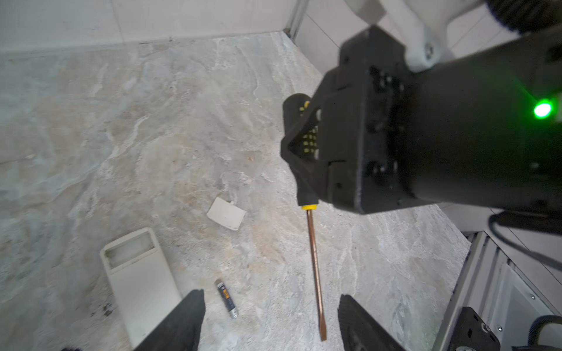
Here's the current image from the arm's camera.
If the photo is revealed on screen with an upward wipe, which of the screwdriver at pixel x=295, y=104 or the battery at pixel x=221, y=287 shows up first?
The battery
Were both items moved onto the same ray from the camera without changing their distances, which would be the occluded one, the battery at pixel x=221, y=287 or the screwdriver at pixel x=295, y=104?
The battery
